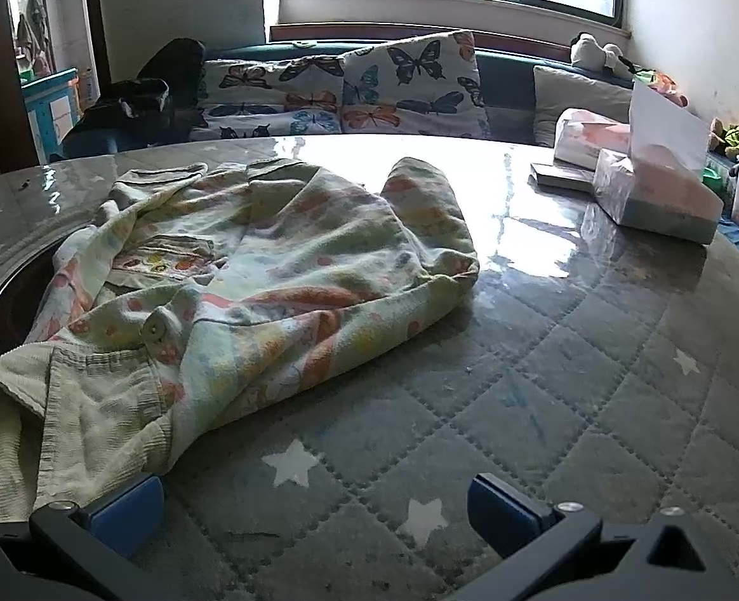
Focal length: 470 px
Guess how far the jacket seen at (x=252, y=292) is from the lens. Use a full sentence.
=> The camera is separated from the jacket seen at (x=252, y=292) by 26.5 centimetres.
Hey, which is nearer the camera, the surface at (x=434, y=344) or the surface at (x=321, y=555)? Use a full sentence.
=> Of the surface at (x=434, y=344) and the surface at (x=321, y=555), the camera is closer to the surface at (x=321, y=555).
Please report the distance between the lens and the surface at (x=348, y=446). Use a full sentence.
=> The range from the camera to the surface at (x=348, y=446) is 19.5 centimetres.
